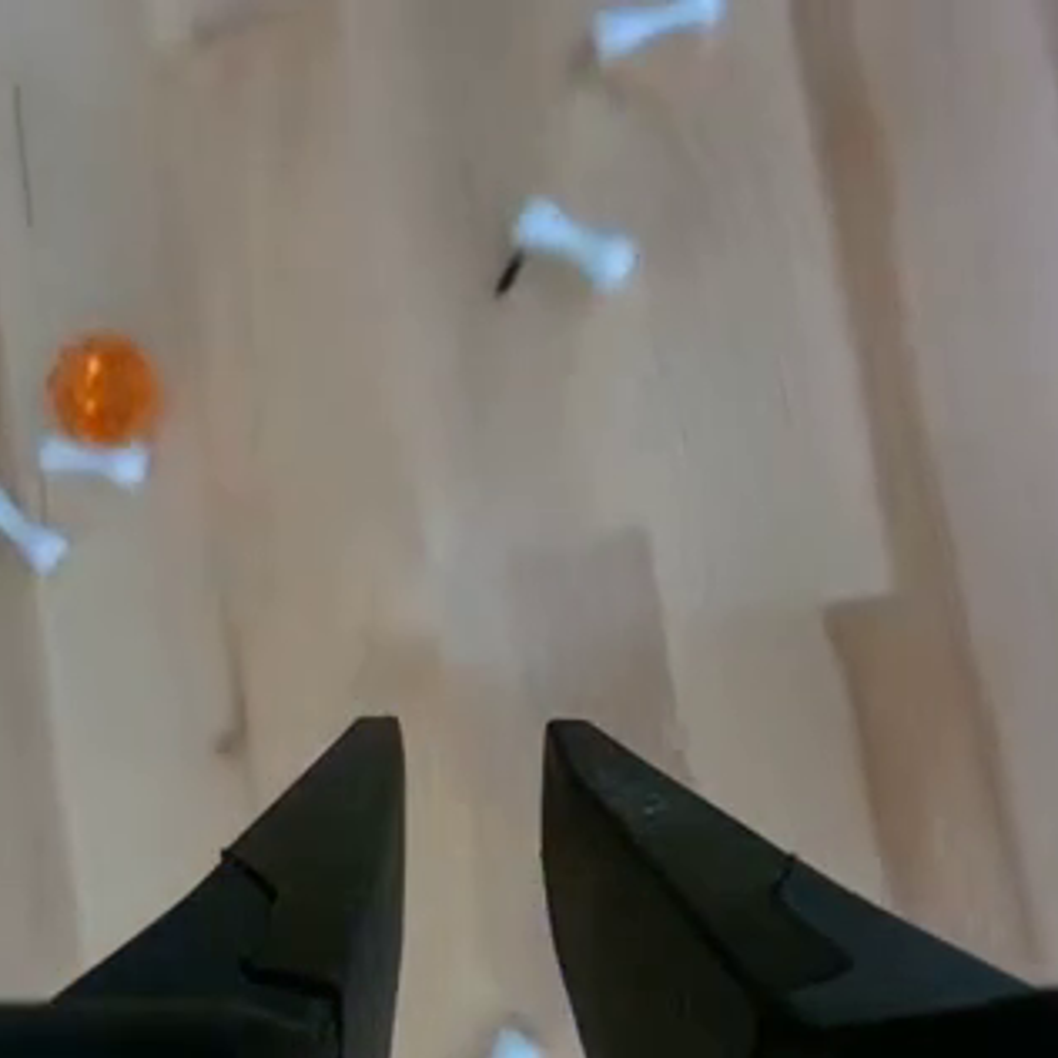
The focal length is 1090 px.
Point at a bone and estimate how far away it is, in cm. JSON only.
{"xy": [550, 232], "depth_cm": 21.6}
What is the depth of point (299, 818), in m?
0.082
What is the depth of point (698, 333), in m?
0.211
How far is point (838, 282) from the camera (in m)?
0.205
